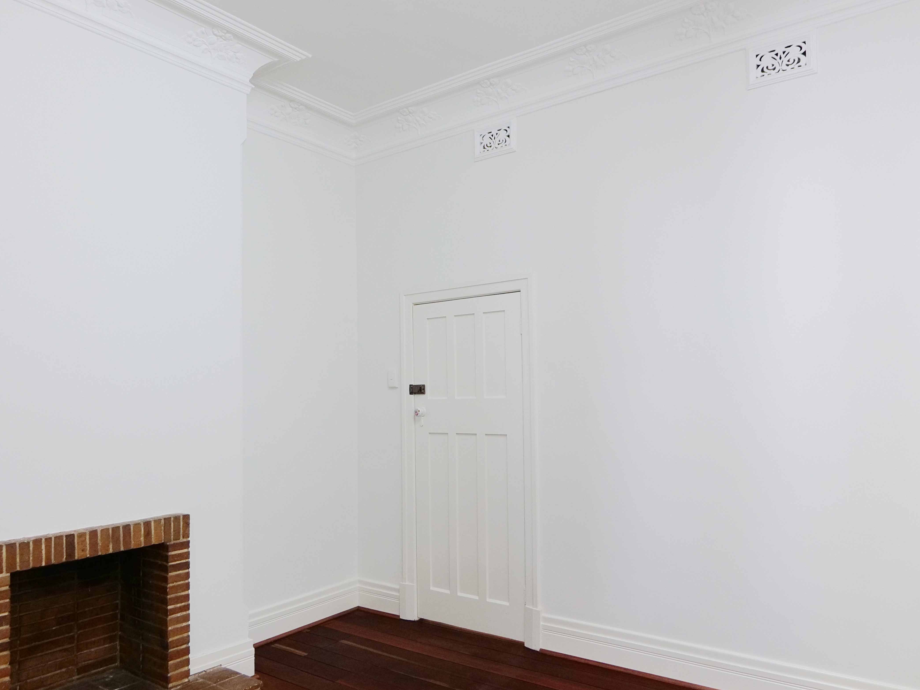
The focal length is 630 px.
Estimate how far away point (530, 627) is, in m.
3.542
